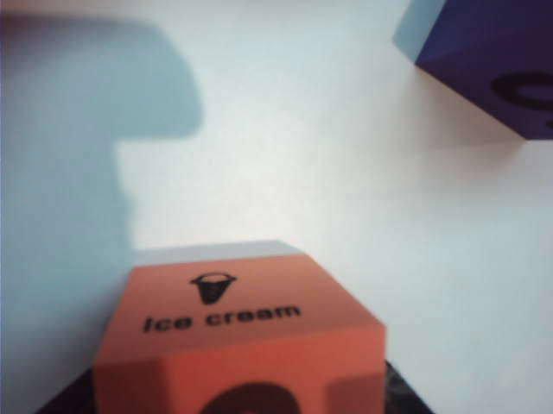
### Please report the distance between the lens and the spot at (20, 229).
9.9 cm

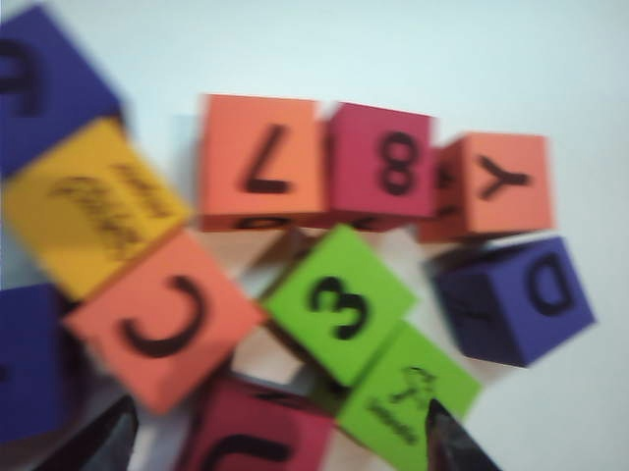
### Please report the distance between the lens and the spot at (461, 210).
22.1 cm

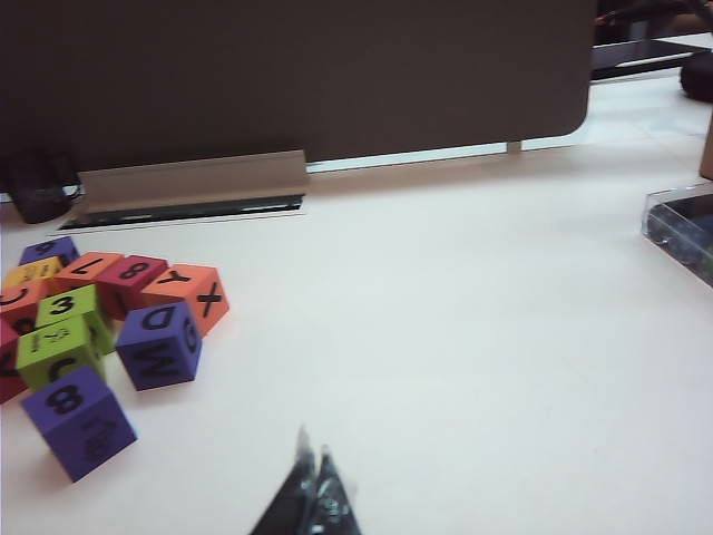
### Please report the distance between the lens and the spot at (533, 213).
60.6 cm

